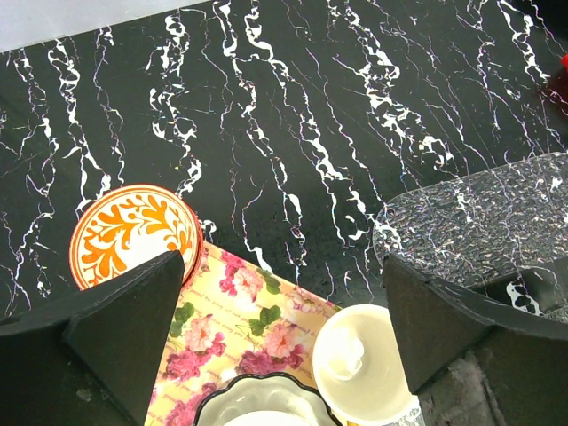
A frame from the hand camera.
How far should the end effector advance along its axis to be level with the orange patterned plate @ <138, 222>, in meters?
0.140 meters
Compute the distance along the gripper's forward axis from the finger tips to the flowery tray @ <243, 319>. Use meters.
0.066 meters
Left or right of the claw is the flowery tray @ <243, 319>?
left
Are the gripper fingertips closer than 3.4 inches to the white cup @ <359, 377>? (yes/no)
no
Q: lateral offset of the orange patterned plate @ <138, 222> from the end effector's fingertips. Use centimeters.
left 14.8 centimeters
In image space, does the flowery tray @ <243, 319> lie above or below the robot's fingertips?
below
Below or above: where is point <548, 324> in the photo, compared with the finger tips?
below
